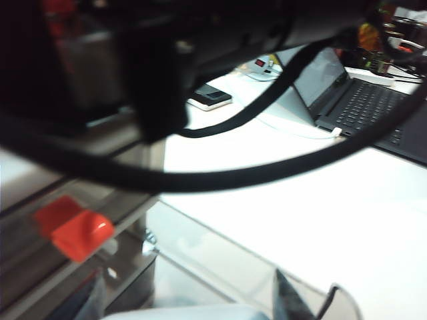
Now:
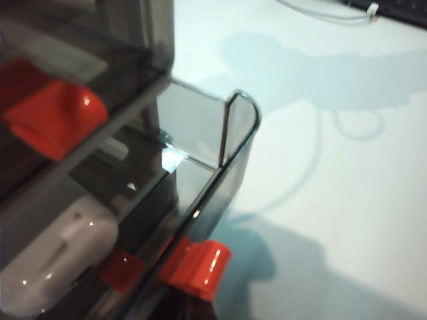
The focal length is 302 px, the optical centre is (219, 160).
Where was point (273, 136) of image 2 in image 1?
[243, 237]
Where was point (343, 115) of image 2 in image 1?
[304, 221]
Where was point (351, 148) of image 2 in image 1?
[309, 251]
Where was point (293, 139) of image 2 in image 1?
[260, 241]
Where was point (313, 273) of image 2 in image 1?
out of view
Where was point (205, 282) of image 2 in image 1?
moved
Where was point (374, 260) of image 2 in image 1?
out of view
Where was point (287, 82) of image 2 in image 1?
[258, 189]
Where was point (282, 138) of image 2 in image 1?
[251, 239]
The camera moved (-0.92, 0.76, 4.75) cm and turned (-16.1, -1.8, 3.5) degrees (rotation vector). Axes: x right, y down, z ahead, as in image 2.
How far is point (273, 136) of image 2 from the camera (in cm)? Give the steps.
Same point in image 1: (243, 237)
Lens distortion: small
Corrected for the turn = (243, 237) rotated by (16.1, 1.8, -3.5) degrees = (254, 149)
Parallax in x = 254 - 273 = -19 px
Pixels from centre = 254 - 219 = 35 px
Depth = (focal length · move right - pixels from centre · move ahead) / parallax = (302 · (-0.92) - 35 · 4.75) / (-19) = (-277.84 - 166.25) / (-19) = -444.09 / (-19) = 23.4 cm
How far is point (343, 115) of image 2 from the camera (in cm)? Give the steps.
Same point in image 1: (304, 221)
Lens distortion: small
Corrected for the turn = (304, 221) rotated by (16.1, 1.8, -3.5) degrees = (314, 130)
Parallax in x = 314 - 343 = -29 px
Pixels from centre = 314 - 219 = 95 px
Depth = (focal length · move right - pixels from centre · move ahead) / parallax = (302 · (-0.92) - 95 · 4.75) / (-29) = (-277.84 - 451.25) / (-29) = -729.09 / (-29) = 25.1 cm
